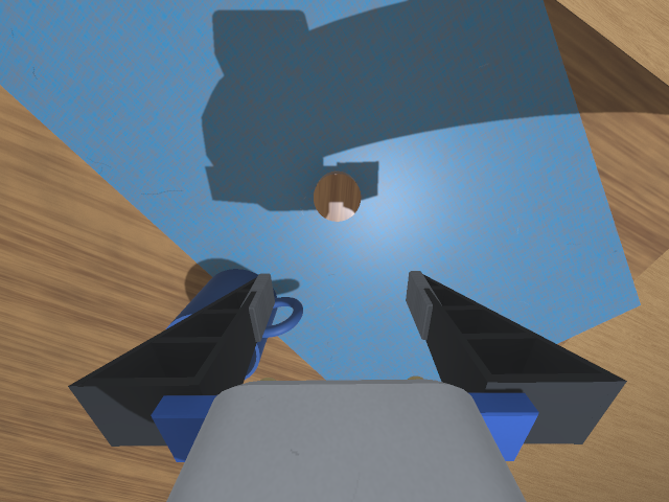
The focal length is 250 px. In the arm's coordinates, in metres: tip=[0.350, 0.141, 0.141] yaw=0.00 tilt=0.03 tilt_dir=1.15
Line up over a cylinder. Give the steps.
Cylinder: pixel (337, 196)
Spot straight below the gripper: (336, 220)
Error right in the picture: about 0.001 m
Error up in the picture: about 0.028 m
Picture right, in the arm's axes = (cos(yaw), sin(yaw)) = (cos(0.00), sin(0.00)) = (1.000, 0.000)
Picture up, in the arm's axes = (-sin(yaw), cos(yaw)) = (0.000, 1.000)
Move = error right * picture right + error up * picture up = 0.001 * (1.000, 0.000) + 0.028 * (0.000, 1.000) = (0.001, 0.028) m
Target = tip + move = (0.350, 0.141) + (0.001, 0.028) = (0.351, 0.169) m
Distance to move = sqrt(0.001^2 + 0.028^2) = 0.028 m
Already lined up (within 0.02 m)? 0.028 >= 0.02, so no
